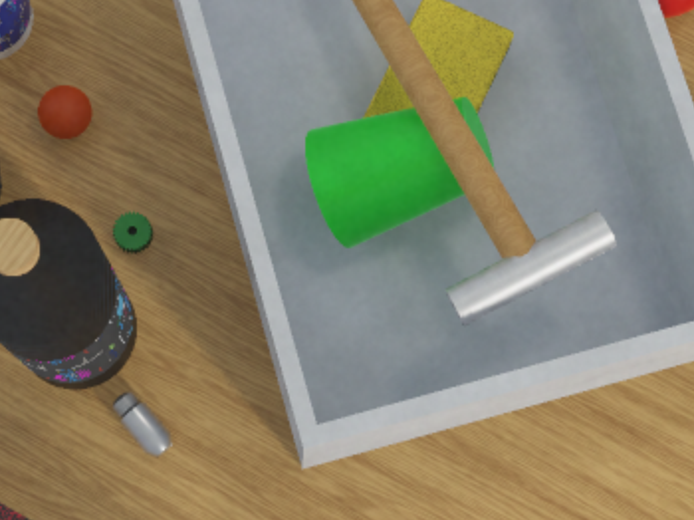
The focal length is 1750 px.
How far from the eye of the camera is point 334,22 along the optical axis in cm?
131.2

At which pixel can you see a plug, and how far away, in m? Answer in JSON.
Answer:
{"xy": [143, 425], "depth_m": 1.231}

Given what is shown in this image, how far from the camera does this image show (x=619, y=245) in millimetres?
1286

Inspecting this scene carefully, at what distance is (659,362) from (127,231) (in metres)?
0.39

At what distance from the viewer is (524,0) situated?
1.32 meters

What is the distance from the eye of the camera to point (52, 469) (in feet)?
4.09

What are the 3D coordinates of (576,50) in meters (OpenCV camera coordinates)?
(0.171, -0.156, 1.313)

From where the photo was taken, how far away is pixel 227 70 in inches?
51.28

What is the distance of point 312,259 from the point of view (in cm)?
127.7

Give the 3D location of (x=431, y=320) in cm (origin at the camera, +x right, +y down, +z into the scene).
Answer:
(6.1, 4.3, 127.1)

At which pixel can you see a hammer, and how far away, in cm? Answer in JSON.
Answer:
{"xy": [462, 153], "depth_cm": 116.0}

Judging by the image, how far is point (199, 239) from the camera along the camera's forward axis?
1281 millimetres

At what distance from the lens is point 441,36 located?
1.28m

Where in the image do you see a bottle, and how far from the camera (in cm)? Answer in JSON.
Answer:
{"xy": [48, 292], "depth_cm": 100.0}
